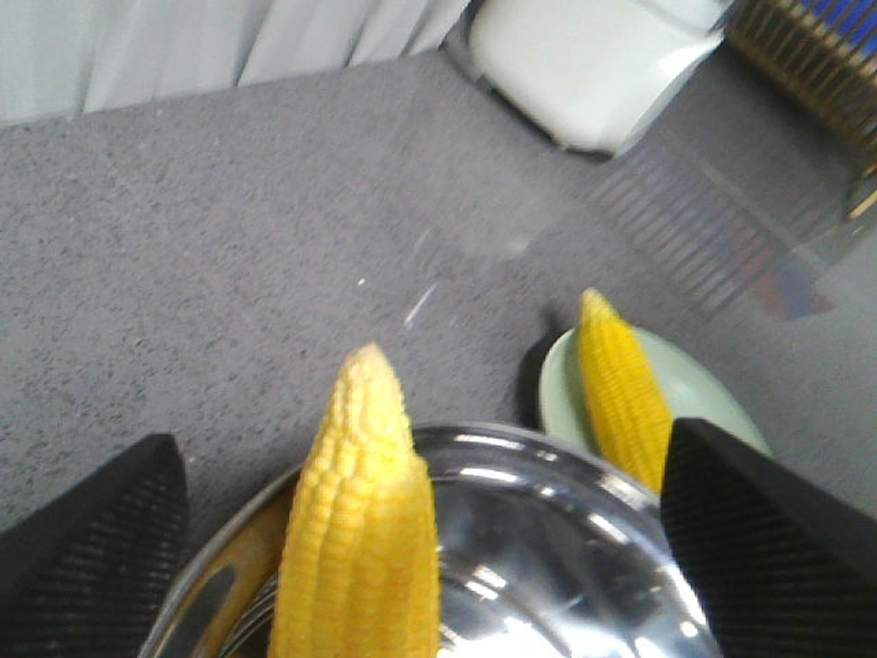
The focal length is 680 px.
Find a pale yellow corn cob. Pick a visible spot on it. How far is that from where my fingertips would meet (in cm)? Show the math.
Where the fingertips would meet: pixel (424, 467), depth ≈ 12.0 cm
Pale yellow corn cob: pixel (358, 588), depth ≈ 17.1 cm
Forward = object depth − fingertip depth = 17.1 − 12.0 = 5.1 cm
Right of the fingertips ≈ -1.7 cm
Down from the fingertips ≈ 4.3 cm
Distance = √(forward² + right² + down²) = √(5.1² + (-1.7)² + 4.3²) = 6.9 cm
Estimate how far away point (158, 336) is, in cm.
35.8
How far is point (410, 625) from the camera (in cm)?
16.8
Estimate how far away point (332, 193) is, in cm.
49.5
